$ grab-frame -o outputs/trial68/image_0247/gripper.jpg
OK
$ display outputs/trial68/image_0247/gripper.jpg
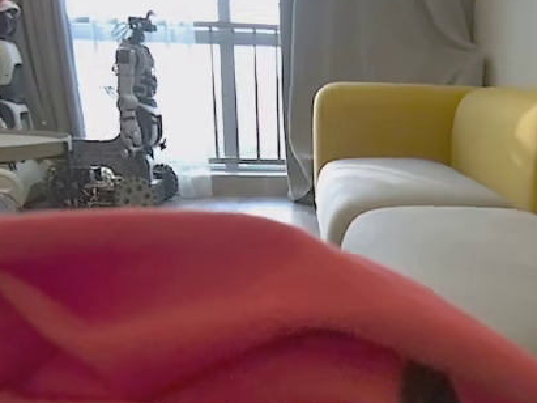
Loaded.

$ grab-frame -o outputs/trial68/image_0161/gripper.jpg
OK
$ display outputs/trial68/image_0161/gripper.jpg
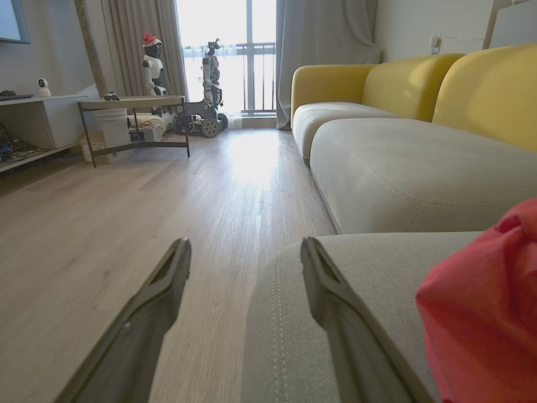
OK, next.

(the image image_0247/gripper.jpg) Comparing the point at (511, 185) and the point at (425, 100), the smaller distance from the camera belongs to the point at (511, 185).
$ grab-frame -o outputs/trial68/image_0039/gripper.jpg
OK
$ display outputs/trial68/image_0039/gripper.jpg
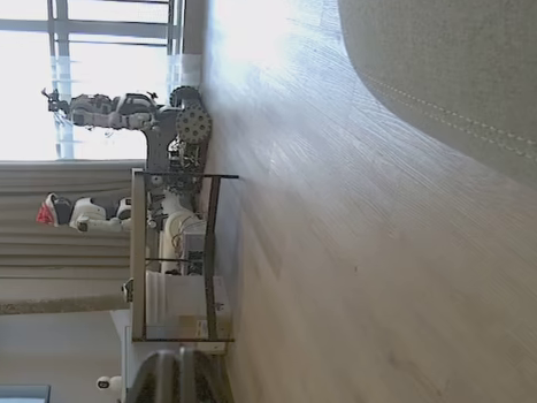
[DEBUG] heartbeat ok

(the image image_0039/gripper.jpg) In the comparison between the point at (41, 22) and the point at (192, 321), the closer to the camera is the point at (192, 321).
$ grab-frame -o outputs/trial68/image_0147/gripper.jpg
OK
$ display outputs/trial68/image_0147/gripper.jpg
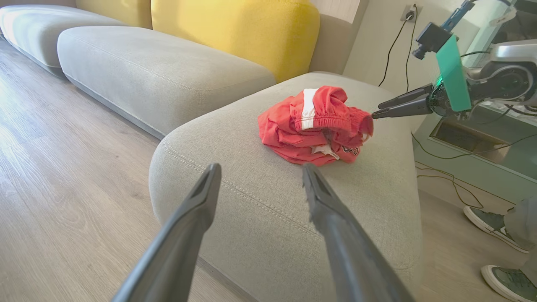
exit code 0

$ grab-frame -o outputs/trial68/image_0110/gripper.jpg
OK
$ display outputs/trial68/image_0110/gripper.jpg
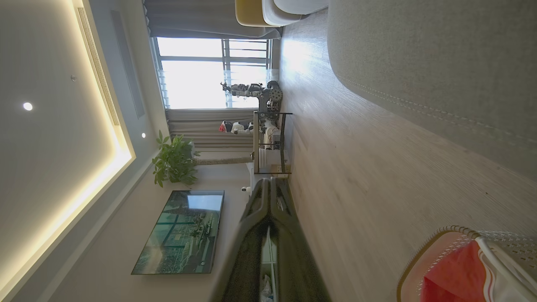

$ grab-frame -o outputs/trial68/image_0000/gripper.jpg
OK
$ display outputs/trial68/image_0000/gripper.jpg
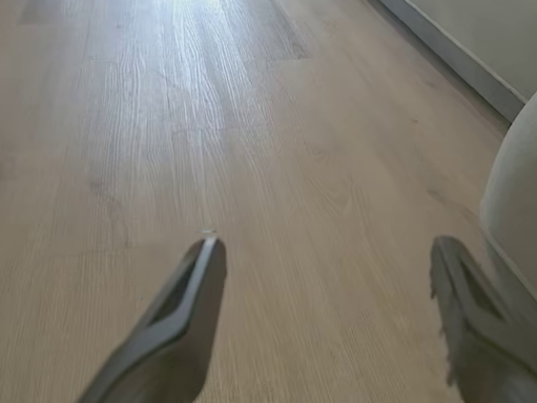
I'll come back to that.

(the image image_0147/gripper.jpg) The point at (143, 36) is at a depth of 1.1 metres.
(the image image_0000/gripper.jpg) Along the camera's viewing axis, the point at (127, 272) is 0.7 metres out.
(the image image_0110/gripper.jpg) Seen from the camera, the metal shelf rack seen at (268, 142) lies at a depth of 3.2 metres.
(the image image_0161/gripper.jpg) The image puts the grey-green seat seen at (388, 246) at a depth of 0.4 metres.
